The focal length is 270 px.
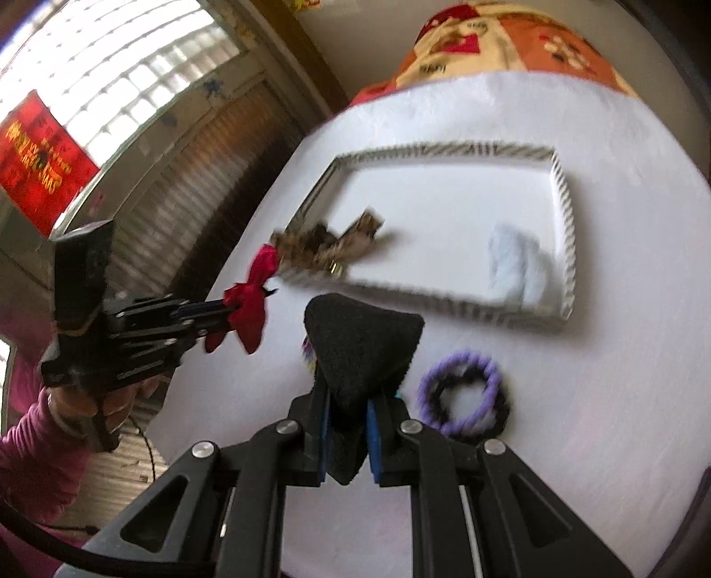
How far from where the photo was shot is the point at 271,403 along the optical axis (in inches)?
10.65

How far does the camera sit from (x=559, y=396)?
0.500 ft

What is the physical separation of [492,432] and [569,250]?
16.4 cm

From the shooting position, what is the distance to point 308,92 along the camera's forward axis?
0.647m

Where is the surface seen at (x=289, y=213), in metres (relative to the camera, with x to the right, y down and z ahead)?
(-0.089, -0.150, 0.432)

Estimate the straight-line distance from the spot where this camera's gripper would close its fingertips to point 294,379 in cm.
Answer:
15.9

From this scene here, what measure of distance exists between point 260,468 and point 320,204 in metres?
0.381

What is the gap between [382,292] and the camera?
249 mm

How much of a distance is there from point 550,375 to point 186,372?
459mm

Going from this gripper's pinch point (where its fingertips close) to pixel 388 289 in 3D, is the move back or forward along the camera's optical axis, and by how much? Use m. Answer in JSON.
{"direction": "forward", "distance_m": 0.108}

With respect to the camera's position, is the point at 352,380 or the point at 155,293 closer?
the point at 352,380

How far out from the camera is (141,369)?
131 millimetres

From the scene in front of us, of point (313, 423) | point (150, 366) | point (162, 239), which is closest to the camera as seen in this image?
point (313, 423)

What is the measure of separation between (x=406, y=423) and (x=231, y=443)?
273 millimetres

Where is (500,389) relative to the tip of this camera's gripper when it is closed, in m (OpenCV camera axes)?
(0.116, 0.027, 0.042)

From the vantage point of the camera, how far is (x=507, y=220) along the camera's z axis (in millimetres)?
243

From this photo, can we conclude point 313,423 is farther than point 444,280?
No

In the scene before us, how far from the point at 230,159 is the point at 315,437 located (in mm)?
636

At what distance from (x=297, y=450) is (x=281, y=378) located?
220mm

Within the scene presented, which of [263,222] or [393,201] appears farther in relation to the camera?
[263,222]

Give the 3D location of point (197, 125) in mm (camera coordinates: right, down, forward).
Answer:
(-309, -377, 422)

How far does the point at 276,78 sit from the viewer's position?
547 millimetres

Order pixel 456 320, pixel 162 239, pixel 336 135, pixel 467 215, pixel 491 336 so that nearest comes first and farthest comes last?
1. pixel 491 336
2. pixel 456 320
3. pixel 467 215
4. pixel 162 239
5. pixel 336 135

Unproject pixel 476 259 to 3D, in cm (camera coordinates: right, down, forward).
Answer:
(13.0, -4.3, 24.2)

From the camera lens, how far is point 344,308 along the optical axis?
0.126m

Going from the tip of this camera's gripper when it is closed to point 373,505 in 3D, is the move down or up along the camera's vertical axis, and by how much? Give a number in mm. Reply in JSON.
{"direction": "down", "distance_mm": 128}

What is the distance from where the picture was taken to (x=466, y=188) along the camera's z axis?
0.289m
